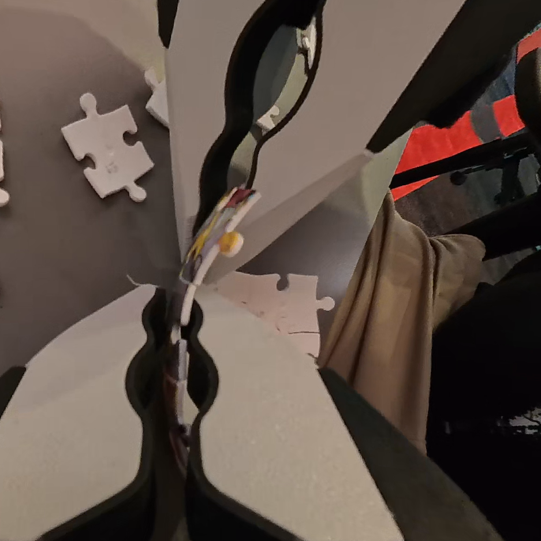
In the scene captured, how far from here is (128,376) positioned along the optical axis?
86 mm

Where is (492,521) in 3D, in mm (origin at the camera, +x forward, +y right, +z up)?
(250, 108, -131)

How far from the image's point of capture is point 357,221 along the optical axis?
284mm

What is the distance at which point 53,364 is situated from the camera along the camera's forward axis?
3.37 inches

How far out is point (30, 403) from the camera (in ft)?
0.246

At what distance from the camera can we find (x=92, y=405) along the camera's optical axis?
0.254 ft

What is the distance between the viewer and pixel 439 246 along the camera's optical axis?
427 millimetres

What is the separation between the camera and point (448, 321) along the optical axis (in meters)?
0.364

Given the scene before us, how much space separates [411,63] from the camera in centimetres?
11.0

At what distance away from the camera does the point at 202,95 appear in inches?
4.91
